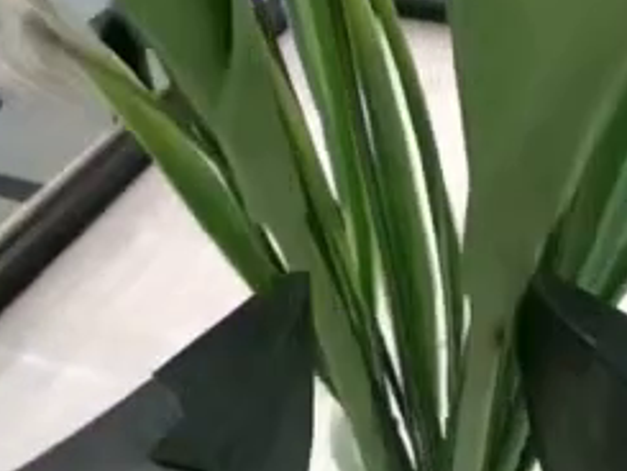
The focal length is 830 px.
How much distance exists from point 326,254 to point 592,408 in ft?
0.154

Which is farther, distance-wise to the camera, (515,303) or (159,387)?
(515,303)

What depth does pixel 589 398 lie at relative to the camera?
8.2 centimetres

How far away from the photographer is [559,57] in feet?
0.271

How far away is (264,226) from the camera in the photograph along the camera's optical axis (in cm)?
11.7

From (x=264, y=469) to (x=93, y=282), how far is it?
0.335 metres

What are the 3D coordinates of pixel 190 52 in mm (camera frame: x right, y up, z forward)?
(-14, 21, 96)

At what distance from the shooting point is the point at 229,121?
0.104 m

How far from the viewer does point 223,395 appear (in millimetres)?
72

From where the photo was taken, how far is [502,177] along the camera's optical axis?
95mm

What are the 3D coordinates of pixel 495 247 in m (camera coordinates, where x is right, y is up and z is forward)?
(0.023, -0.001, 0.102)

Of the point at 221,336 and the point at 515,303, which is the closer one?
the point at 221,336

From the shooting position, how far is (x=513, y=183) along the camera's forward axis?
0.095 meters

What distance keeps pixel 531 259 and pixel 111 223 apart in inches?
13.78

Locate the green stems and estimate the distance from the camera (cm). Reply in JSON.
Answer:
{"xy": [392, 213], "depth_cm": 11.9}

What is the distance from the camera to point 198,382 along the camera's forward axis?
0.075m

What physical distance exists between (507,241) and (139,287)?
0.308 metres
